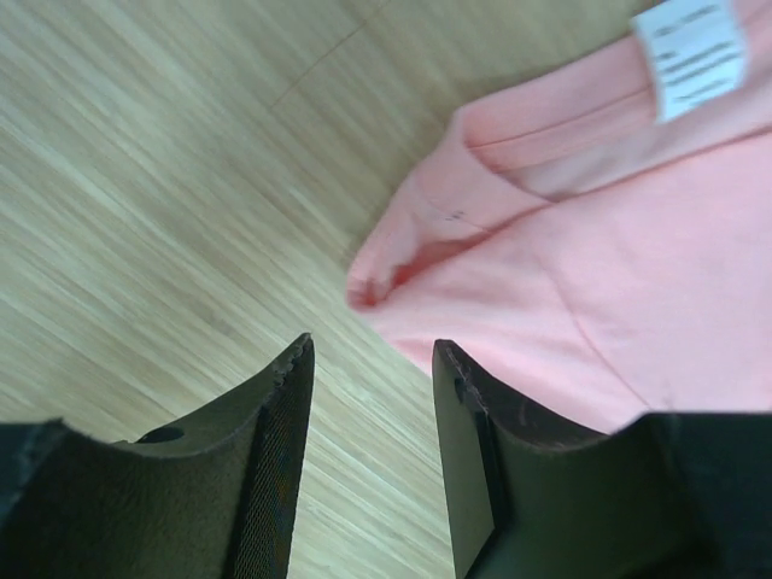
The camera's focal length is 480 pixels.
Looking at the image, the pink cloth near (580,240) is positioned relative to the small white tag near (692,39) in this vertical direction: down.
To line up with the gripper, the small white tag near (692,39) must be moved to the left in this image.
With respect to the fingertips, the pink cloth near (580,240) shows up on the right side of the frame.
